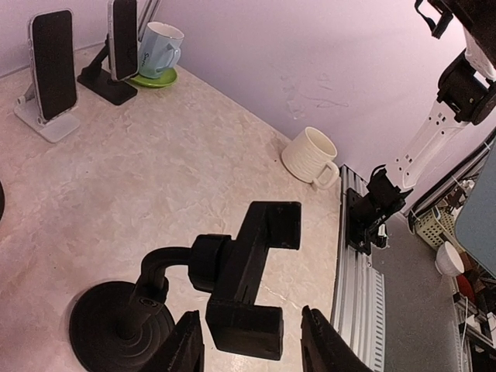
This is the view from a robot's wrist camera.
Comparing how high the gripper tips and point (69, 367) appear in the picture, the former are higher.
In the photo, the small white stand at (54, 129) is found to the left of the gripper.
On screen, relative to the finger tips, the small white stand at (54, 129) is higher.
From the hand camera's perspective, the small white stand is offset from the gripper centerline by 0.02 m up.
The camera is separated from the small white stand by 0.33 m.
